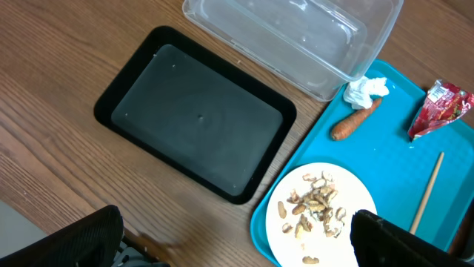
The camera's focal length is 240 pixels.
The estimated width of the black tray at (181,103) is 19 cm.
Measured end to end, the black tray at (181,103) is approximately 27 cm.
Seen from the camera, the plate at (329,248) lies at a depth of 38 cm.
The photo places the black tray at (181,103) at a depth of 40 cm.
